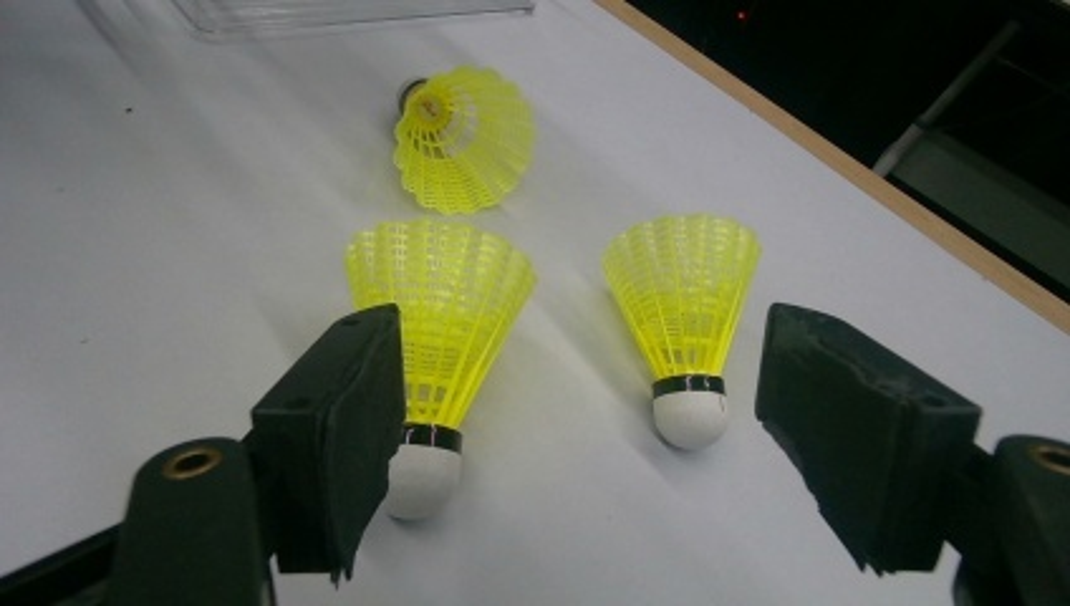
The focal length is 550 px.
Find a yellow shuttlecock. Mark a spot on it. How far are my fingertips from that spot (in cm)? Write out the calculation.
Where the fingertips would meet: at (577, 335), depth ≈ 11.2 cm
Yellow shuttlecock: at (682, 258), depth ≈ 20.4 cm
Ahead = object depth - fingertip depth = 20.4 - 11.2 = 9.2 cm
Right of the fingertips ≈ 4.6 cm
Down from the fingertips ≈ -2.3 cm
Distance = √(ahead² + right² + down²) = √(9.2² + 4.6² + (-2.3)²) = 10.5 cm
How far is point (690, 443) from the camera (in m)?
0.194
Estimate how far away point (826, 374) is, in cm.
7.8
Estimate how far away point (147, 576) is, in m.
0.047
